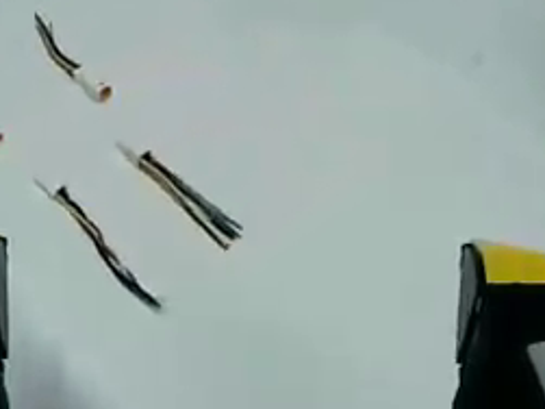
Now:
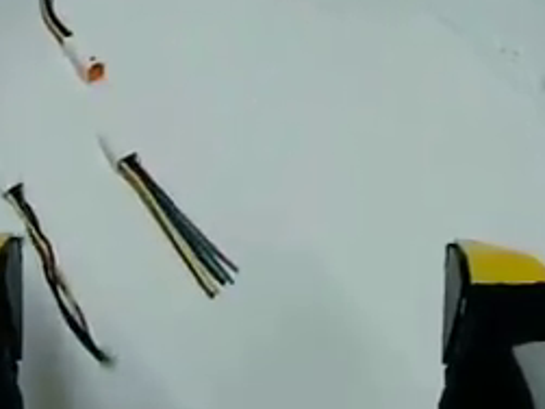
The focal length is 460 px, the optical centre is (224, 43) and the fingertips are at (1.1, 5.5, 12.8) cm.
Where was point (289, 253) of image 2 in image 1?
[288, 218]
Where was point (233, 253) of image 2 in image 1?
[237, 216]
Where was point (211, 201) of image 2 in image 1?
[222, 181]
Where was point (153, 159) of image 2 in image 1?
[163, 153]
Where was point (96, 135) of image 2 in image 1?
[116, 143]
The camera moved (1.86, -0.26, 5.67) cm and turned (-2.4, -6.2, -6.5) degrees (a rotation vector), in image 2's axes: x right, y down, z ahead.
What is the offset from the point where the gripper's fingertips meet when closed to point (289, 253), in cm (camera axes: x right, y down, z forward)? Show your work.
In image 1: (288, 218)
Lens distortion: too large to triangulate
Depth by eye ~ 17.4 cm
Right of the camera ~ 2.7 cm
Down from the camera ~ 8.6 cm
Offset = (right, down, depth) - fingertips = (2.7, 8.6, 17.4) - (1.1, 5.5, 12.8) = (1.6, 3.1, 4.6) cm
If I closed now, would that point be between the fingertips? no
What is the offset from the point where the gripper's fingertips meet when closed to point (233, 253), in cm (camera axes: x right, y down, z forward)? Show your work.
In image 1: (237, 216)
Lens distortion: too large to triangulate
Depth by eye ~ 16.9 cm
Right of the camera ~ 0.3 cm
Down from the camera ~ 8.3 cm
Offset = (right, down, depth) - fingertips = (0.3, 8.3, 16.9) - (1.1, 5.5, 12.8) = (-0.8, 2.8, 4.1) cm
If I closed now, would that point be between the fingertips? no
